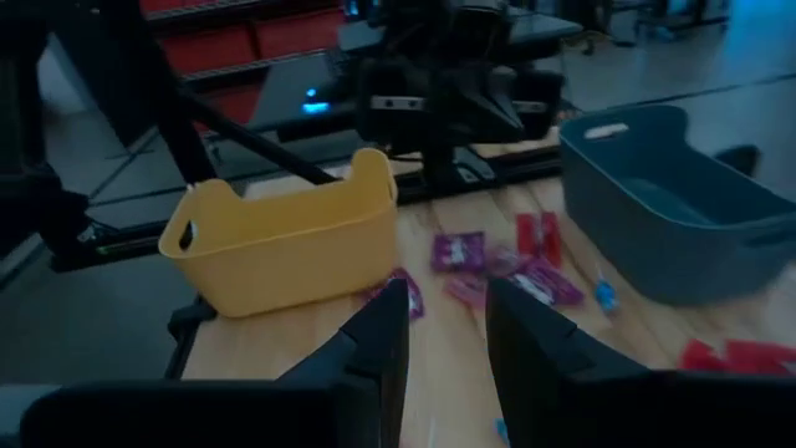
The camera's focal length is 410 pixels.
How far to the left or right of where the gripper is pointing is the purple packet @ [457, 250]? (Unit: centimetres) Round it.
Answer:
right 6 cm
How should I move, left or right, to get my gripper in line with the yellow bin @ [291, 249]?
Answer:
left
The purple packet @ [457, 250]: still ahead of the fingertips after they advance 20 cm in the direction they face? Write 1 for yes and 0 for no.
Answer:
1
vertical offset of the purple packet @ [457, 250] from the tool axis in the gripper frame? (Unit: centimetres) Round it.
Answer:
down 16 cm
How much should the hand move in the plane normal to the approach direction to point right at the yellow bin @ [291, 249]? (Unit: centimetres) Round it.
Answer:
left 13 cm / down 12 cm
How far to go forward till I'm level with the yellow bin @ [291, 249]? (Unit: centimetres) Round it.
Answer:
30 cm
